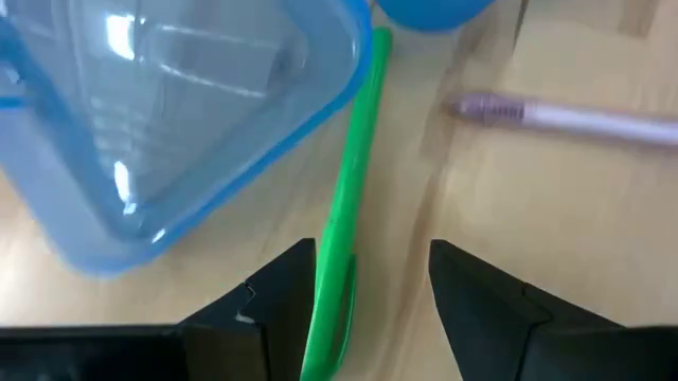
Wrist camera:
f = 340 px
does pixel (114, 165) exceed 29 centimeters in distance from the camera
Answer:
nope
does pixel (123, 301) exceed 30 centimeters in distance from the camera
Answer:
nope
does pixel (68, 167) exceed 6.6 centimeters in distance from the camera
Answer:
yep
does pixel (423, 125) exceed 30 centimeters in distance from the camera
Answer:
nope
